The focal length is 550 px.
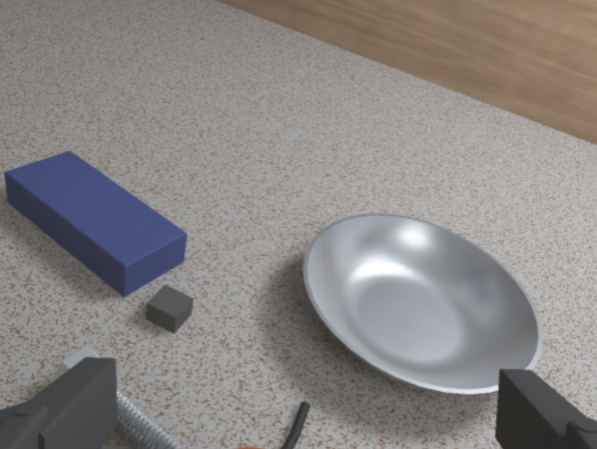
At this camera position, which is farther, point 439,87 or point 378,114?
point 439,87

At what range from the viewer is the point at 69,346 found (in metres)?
0.325

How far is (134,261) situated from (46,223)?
0.084 m

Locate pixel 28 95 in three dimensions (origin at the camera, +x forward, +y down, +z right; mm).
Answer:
(541, -127, -267)

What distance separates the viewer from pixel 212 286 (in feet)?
1.274

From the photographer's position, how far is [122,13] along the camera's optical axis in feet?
2.530

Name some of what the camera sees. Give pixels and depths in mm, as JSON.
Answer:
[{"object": "bolt", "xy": [133, 420], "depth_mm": 277}, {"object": "bowl", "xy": [421, 303], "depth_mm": 415}, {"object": "block", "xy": [169, 308], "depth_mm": 344}]

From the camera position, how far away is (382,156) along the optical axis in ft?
1.961

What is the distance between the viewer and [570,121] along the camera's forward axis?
0.760 meters

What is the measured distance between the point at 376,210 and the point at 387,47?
406 mm

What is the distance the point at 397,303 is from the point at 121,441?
0.702 feet

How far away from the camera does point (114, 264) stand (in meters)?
0.352

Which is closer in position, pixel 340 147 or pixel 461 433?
pixel 461 433

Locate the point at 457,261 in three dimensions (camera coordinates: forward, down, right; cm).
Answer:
(43.8, 3.0, 12.8)

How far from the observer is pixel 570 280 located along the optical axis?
48.7 cm

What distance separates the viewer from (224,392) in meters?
0.323

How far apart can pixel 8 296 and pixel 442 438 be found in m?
0.282
